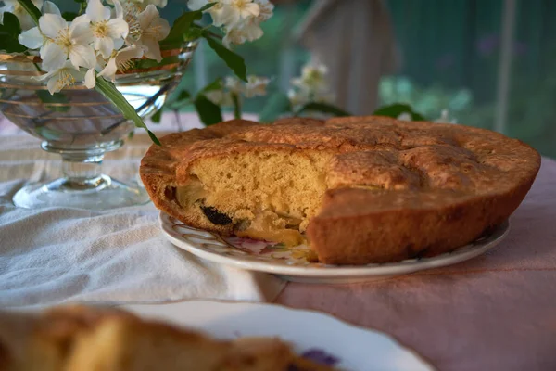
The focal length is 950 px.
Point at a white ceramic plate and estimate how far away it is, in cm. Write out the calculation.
Pixel: (302, 257)
Endpoints: (166, 235), (494, 246)
Apparent size = sqrt((494 - 166)^2 + (246 - 235)^2) = 328 px
True size ≈ 18.8 cm
Distance from the camera = focal length * true size / apparent size = 950 * 18.8 / 328 = 54.5 cm
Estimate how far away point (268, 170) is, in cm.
61.8
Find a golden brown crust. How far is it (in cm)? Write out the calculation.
Pixel: (372, 180)
Endpoints: (144, 163), (524, 191)
Apparent size = sqrt((524 - 144)^2 + (191 - 163)^2) = 381 px
True size ≈ 22.8 cm
Distance from the camera = focal length * true size / apparent size = 950 * 22.8 / 381 = 56.9 cm
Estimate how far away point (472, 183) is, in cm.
56.0
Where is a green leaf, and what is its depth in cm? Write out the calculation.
Pixel: (122, 105)
Endpoints: (96, 78), (159, 145)
Apparent size = sqrt((159 - 96)^2 + (145 - 78)^2) = 92 px
True size ≈ 5.9 cm
Distance from the camera = focal length * true size / apparent size = 950 * 5.9 / 92 = 60.9 cm
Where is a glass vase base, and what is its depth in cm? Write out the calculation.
Pixel: (82, 194)
Endpoints: (14, 196), (147, 194)
Apparent size = sqrt((147 - 14)^2 + (196 - 194)^2) = 133 px
True size ≈ 9.8 cm
Distance from the camera = focal length * true size / apparent size = 950 * 9.8 / 133 = 70.0 cm
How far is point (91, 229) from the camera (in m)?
0.62
